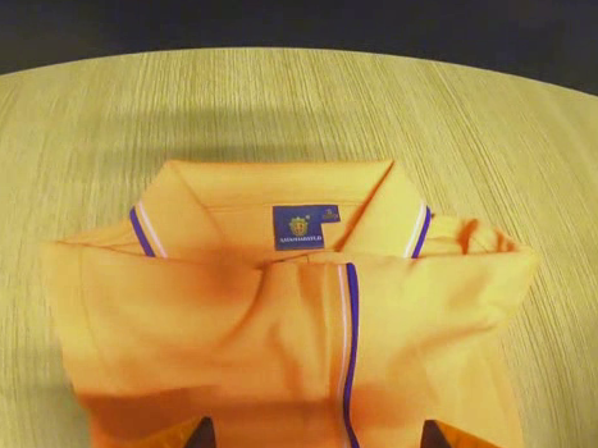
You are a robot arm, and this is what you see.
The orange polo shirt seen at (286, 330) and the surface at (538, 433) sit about 18 centimeters from each other.
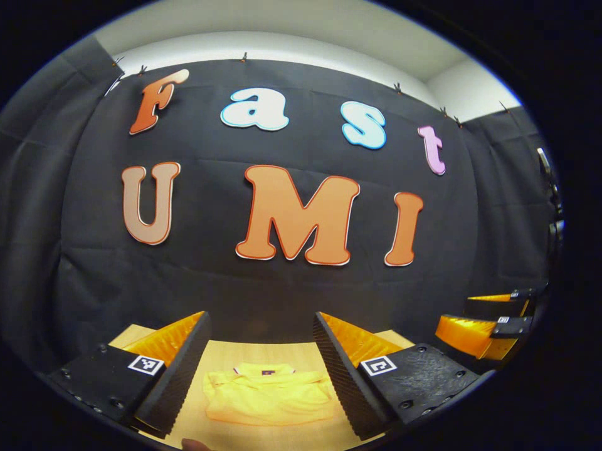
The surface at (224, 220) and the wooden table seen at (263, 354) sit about 58 centimeters from each other.
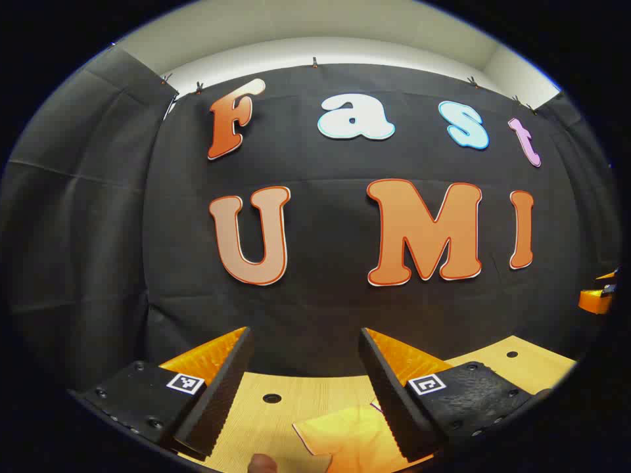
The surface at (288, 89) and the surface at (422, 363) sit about 86 centimeters from each other.
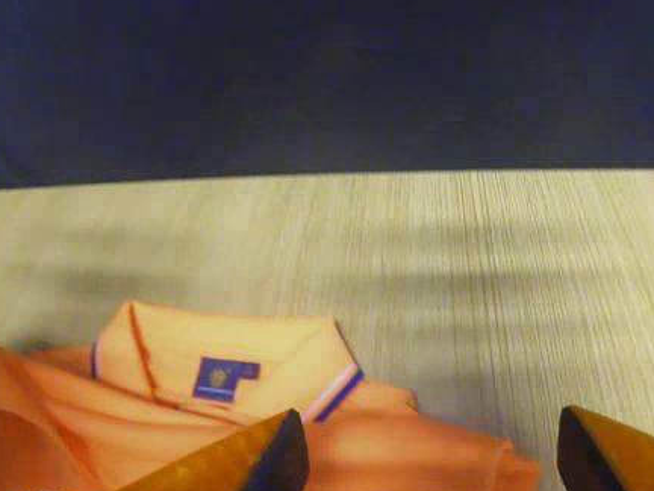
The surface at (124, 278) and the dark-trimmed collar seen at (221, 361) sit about 13 centimeters from each other.
